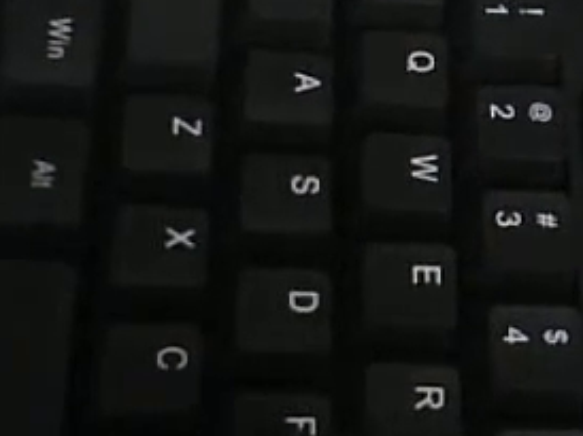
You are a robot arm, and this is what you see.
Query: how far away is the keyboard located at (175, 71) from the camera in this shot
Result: 6.7 inches
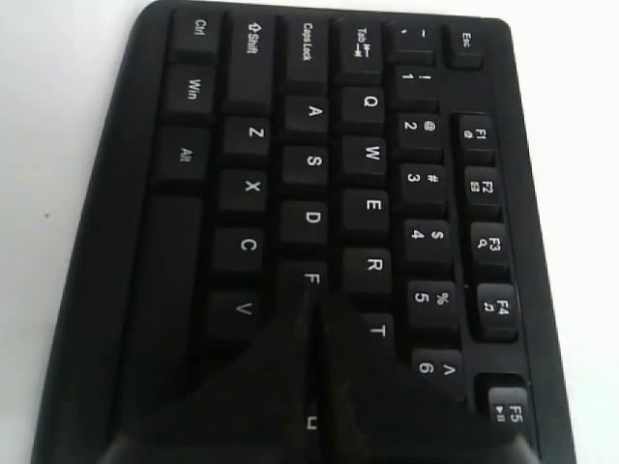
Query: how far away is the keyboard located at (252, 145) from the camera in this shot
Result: 5.9 inches
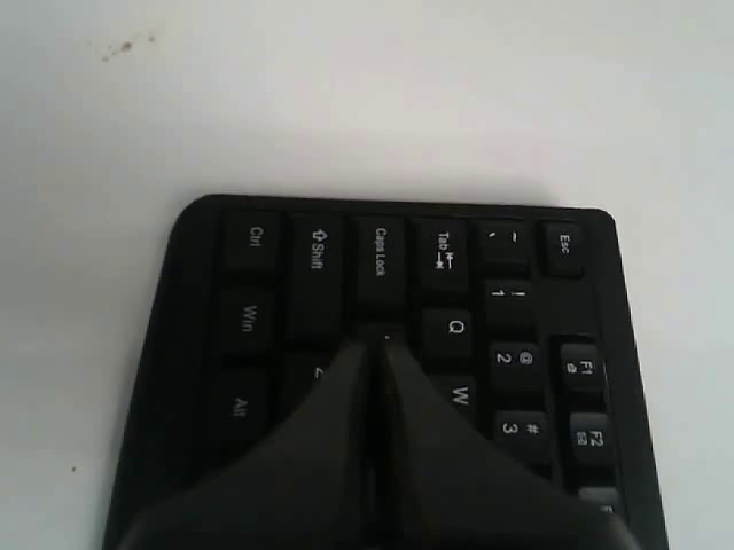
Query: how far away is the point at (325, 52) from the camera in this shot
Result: 8.5 inches
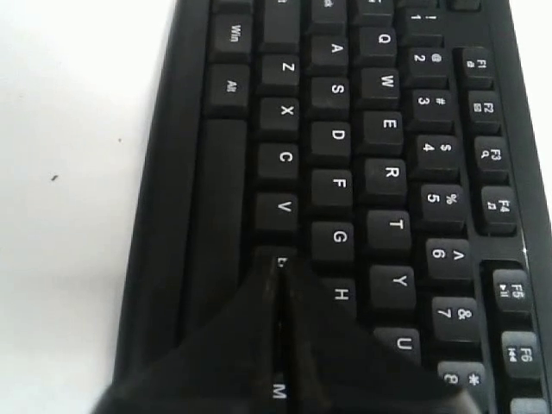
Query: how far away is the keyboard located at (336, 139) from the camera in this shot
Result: 6.1 inches
